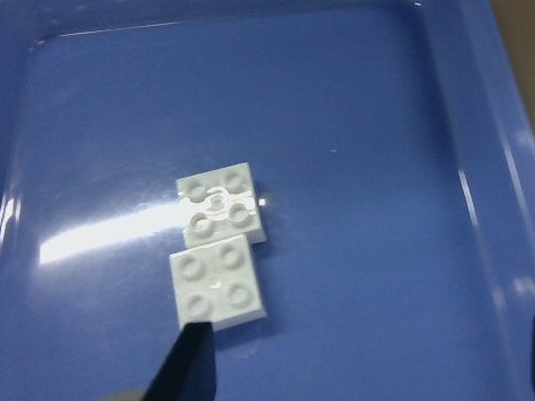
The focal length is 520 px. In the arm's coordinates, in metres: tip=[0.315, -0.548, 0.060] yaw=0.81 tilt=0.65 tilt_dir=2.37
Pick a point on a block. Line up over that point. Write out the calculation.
Block: at (217, 291)
Spot straight below the gripper: (360, 362)
Offset right in the image ≈ -0.057 m
Offset up in the image ≈ 0.025 m
Image right, in the arm's axes = (cos(yaw), sin(yaw)) = (cos(0.81), sin(0.81)) = (0.689, 0.724)
Image up, in the arm's axes = (-sin(yaw), cos(yaw)) = (-0.724, 0.689)
Move = offset right × image right + offset up × image up = -0.057 × (0.689, 0.724) + 0.025 × (-0.724, 0.689) = (-0.057, -0.024) m
New position = tip + move = (0.315, -0.548) + (-0.057, -0.024) = (0.258, -0.572) m
Length of the move = √((-0.057)² + (-0.024)²) = 0.062 m
Already lined up (within 0.02 m)? 0.062 ≥ 0.02, so no
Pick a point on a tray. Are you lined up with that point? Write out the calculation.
Tray: at (335, 62)
Spot straight below the gripper: (360, 362)
Offset right in the image ≈ -0.008 m
Offset up in the image ≈ 0.149 m
Image right, in the arm's axes = (cos(yaw), sin(yaw)) = (cos(0.81), sin(0.81)) = (0.689, 0.724)
Image up, in the arm's axes = (-sin(yaw), cos(yaw)) = (-0.724, 0.689)
Move = offset right × image right + offset up × image up = -0.008 × (0.689, 0.724) + 0.149 × (-0.724, 0.689) = (-0.113, 0.097) m
New position = tip + move = (0.315, -0.548) + (-0.113, 0.097) = (0.202, -0.451) m
Length of the move = √((-0.113)² + 0.097²) = 0.149 m
Lined up (within 0.02 m)? 0.149 ≥ 0.02, so no
